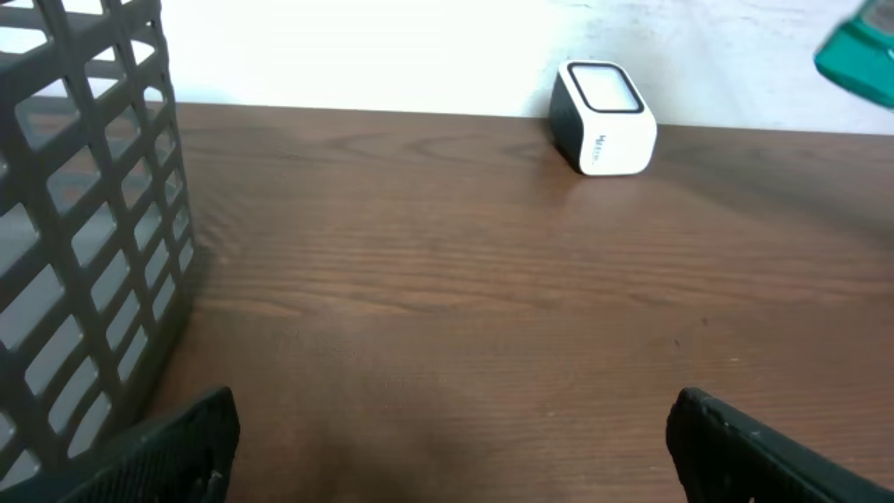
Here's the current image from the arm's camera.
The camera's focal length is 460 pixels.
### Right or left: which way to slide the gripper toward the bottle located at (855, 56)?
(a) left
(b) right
b

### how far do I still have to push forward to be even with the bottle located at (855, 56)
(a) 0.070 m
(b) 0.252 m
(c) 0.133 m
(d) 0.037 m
b

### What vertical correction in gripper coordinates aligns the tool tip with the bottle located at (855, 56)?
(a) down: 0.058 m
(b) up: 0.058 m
b

